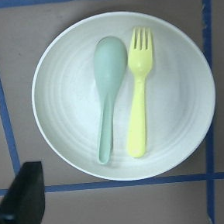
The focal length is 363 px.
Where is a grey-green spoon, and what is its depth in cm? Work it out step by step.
Location: (108, 91)
Endpoints: (110, 36), (110, 159)
Size in pixels = 159 − 36 = 123 px
True size ≈ 14.5 cm
Distance from the camera = focal length × true size / size in pixels = 363 × 14.5 / 123 = 42.8 cm
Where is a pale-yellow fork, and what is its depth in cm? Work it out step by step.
Location: (140, 105)
Endpoints: (139, 157), (140, 27)
Size in pixels = √((140 − 139)² + (157 − 27)²) = 130 px
True size ≈ 15.0 cm
Distance from the camera = focal length × true size / size in pixels = 363 × 15.0 / 130 = 41.9 cm
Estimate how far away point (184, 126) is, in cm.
42.9
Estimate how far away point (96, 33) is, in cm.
38.9
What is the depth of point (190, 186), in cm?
45.7
